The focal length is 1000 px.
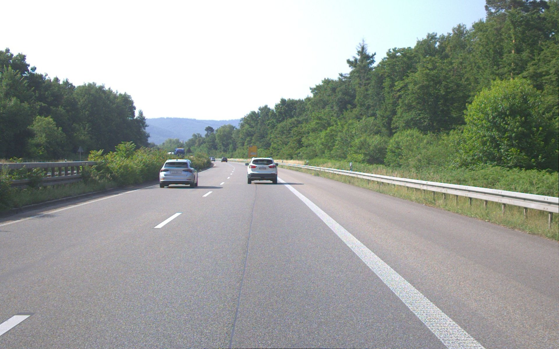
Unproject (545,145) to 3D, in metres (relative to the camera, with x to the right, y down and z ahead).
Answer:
(10.08, -0.95, 37.51)

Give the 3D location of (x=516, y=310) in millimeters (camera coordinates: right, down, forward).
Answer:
(2463, 1429, 10288)

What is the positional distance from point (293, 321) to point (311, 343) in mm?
1041

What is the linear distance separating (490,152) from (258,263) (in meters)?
25.5

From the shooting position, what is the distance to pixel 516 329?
918 centimetres

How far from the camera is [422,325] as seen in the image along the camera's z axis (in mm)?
9244

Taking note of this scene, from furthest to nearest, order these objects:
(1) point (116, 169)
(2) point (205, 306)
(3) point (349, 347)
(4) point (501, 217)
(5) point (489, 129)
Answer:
1. (1) point (116, 169)
2. (5) point (489, 129)
3. (4) point (501, 217)
4. (2) point (205, 306)
5. (3) point (349, 347)

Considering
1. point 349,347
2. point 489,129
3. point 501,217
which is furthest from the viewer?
point 489,129

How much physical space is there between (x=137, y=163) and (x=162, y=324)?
42.3 metres

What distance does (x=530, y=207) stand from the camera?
23258 millimetres

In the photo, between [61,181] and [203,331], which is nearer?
[203,331]

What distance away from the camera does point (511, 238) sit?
1940 cm

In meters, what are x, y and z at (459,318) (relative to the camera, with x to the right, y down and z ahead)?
(1.76, 1.42, 9.68)

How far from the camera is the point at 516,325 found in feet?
30.6

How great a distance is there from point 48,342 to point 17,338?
36cm

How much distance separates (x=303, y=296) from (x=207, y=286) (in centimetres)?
144

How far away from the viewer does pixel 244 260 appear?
1499 cm

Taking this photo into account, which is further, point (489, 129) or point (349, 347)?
point (489, 129)

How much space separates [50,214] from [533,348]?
19.8m

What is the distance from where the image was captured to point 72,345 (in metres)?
8.13

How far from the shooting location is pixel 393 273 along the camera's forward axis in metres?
13.4

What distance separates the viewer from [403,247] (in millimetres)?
17400

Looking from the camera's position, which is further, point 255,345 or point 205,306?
point 205,306
